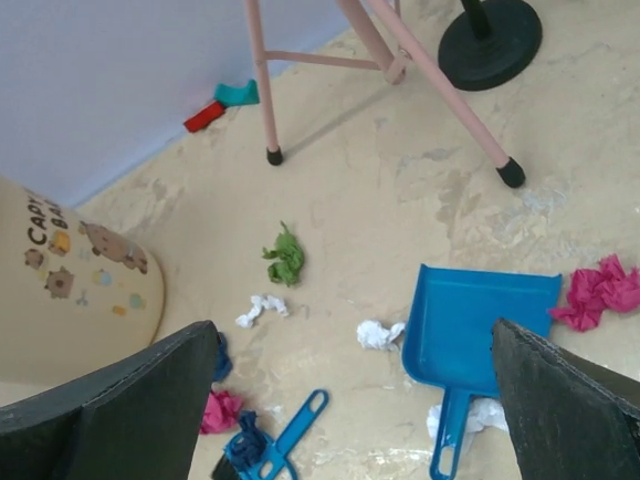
**Does hugging the left side of the frame give more or less clearance from the blue dustpan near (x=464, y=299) than hugging the right side?**
more

**Would the pink wad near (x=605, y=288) be cut away before the middle if you cropped the photo bit by bit from its left side?**
no

**Which gripper side, right or left, should face away from the blue dustpan for a sideways push, as the camera sees it?**
left

